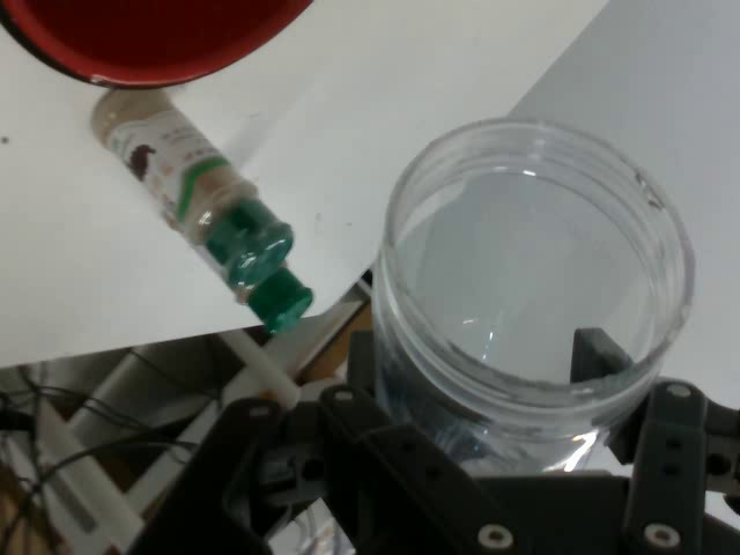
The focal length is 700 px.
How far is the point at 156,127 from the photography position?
310 mm

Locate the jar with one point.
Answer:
[533, 301]

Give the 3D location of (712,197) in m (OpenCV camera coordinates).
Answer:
(0.490, -0.114, 1.012)

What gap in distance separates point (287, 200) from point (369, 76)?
11.5 centimetres

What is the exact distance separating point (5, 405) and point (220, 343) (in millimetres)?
688

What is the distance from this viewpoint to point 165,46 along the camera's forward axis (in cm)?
24.0

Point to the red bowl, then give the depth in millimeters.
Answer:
(149,36), 238 millimeters

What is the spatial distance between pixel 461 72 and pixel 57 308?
1.253 feet

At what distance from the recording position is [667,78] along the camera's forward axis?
1.024 meters

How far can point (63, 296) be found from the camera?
41.1 centimetres

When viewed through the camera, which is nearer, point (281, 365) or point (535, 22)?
point (535, 22)

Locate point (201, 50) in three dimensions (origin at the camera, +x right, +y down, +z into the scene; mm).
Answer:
(-60, -80, 249)

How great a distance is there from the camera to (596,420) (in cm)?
14.6

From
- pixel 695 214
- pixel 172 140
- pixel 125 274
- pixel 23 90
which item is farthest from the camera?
pixel 695 214

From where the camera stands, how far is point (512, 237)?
0.191 meters

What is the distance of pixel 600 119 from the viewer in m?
1.065

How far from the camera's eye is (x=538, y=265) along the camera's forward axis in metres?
0.193

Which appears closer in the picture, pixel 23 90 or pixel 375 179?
pixel 23 90
